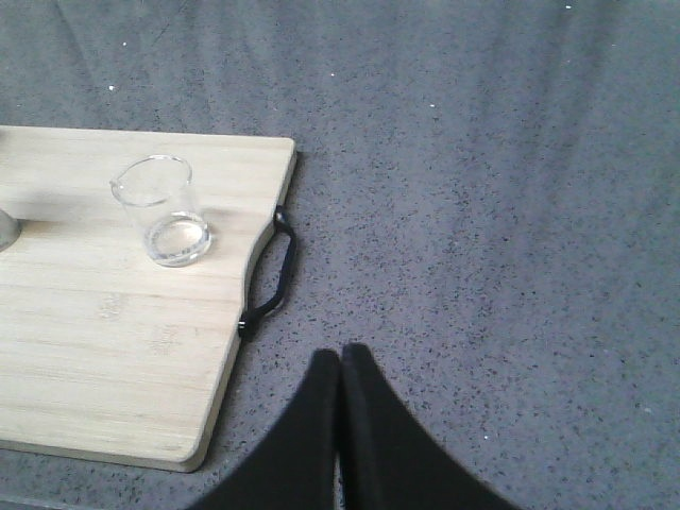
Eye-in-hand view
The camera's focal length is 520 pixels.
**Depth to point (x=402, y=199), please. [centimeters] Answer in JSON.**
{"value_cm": 41.5}

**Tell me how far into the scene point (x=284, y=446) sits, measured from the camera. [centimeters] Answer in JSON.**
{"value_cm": 7.6}

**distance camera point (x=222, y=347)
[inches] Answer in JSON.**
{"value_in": 12.1}

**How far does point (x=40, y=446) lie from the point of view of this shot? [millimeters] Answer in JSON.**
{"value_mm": 276}

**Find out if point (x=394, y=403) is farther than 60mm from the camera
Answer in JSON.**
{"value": true}

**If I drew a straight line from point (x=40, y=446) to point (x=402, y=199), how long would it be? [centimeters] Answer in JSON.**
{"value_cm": 28.6}

